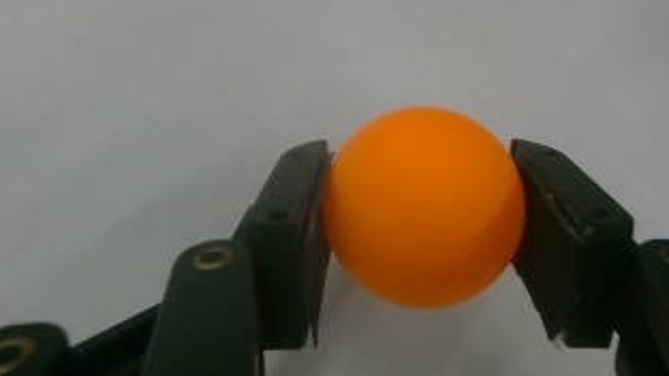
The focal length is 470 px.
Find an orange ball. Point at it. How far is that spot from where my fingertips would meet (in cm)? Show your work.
Where the fingertips would meet: pixel (413, 180), depth ≈ 11.4 cm
Orange ball: pixel (426, 195), depth ≈ 6.8 cm
Forward = object depth - fingertip depth = 6.8 - 11.4 = -4.6 cm
Right of the fingertips ≈ -0.2 cm
Down from the fingertips ≈ -0.1 cm
Straight-line distance = √(forward² + right² + down²) = √((-4.6)² + (-0.2)² + (-0.1)²) = 4.6 cm
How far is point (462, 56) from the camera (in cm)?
18.0
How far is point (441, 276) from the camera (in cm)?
7.3
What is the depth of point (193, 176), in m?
0.14
